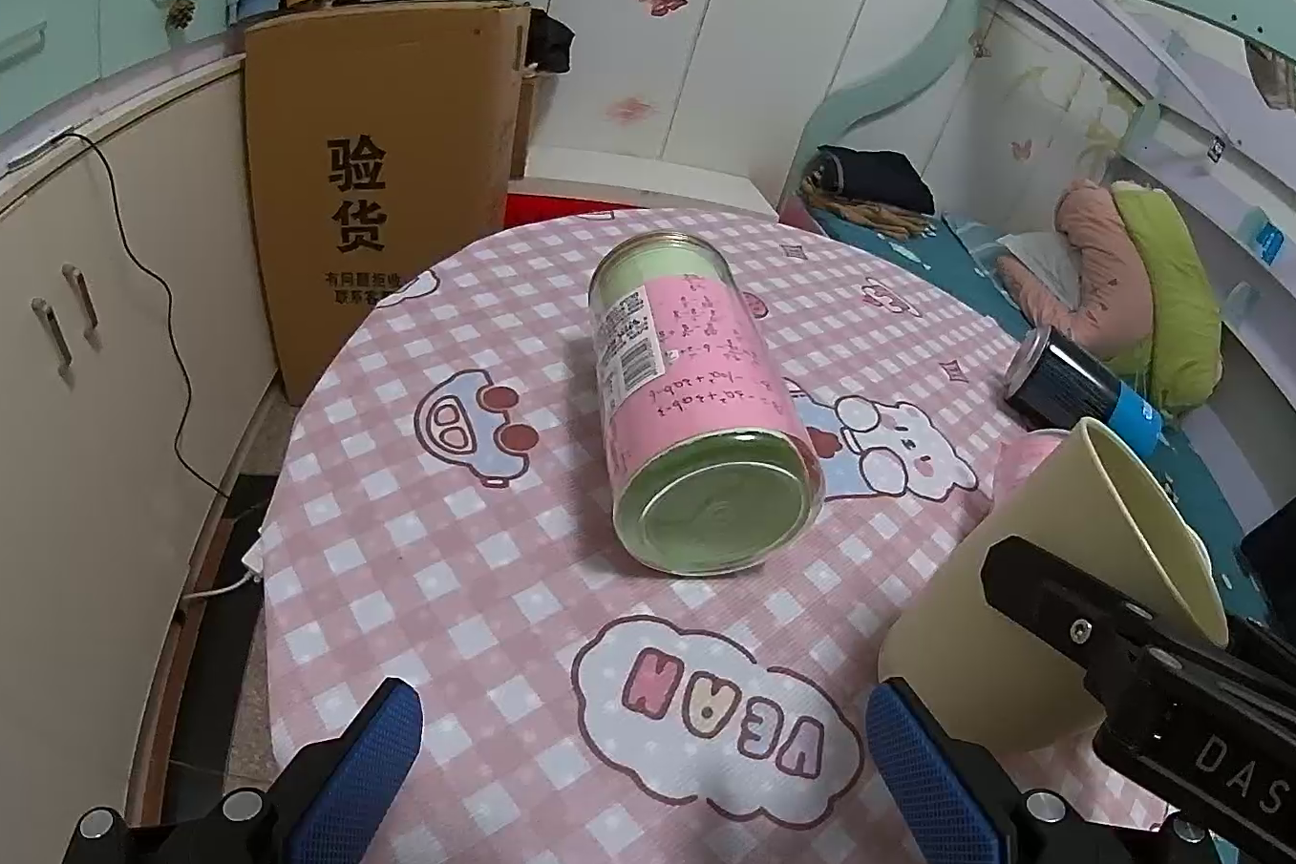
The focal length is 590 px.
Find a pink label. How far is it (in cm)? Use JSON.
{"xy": [719, 377], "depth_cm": 17.1}
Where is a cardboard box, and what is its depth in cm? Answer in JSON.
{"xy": [380, 114], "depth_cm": 67.8}
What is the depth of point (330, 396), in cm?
22.4
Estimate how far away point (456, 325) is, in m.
0.27
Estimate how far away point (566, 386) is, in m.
0.26
